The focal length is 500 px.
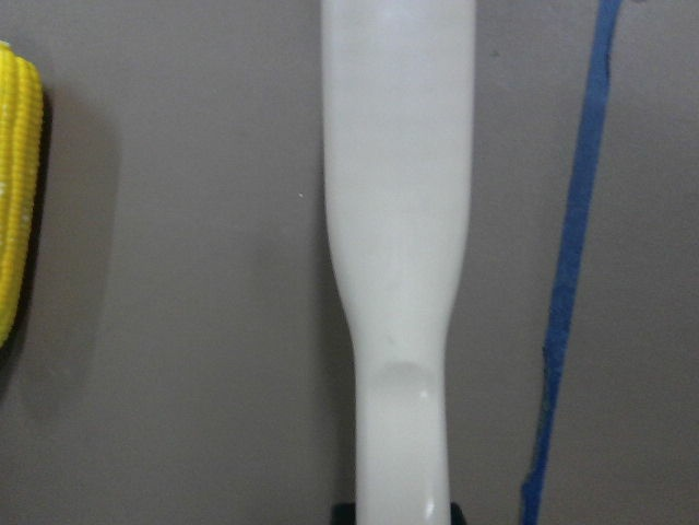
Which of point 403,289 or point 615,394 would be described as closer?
point 403,289

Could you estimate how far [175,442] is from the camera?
0.905 ft

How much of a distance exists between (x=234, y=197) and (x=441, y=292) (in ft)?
0.485

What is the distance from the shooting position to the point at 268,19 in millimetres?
257

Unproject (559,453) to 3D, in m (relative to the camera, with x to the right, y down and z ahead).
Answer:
(0.095, 0.087, 0.229)

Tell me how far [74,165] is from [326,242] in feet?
0.506

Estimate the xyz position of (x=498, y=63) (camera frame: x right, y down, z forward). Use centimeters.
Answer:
(6.8, -9.0, 23.1)

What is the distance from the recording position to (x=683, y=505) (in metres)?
0.218

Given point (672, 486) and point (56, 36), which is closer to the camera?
point (672, 486)

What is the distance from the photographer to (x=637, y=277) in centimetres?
22.1

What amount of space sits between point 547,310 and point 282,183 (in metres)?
0.142

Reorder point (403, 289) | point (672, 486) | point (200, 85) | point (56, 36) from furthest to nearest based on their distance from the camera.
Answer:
point (56, 36) → point (200, 85) → point (672, 486) → point (403, 289)

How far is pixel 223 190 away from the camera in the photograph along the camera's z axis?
266mm

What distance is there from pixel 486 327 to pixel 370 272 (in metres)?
0.104

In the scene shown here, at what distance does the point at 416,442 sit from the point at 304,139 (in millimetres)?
163

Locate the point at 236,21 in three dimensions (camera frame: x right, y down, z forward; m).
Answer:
(-0.059, -0.124, 0.261)

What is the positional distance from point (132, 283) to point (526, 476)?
225mm

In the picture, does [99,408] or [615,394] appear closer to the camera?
[615,394]

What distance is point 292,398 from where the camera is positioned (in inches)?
10.23

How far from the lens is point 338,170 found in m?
0.158

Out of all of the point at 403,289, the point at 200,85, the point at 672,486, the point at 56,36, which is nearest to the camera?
the point at 403,289

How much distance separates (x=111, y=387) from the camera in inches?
11.18

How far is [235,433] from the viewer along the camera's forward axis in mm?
268
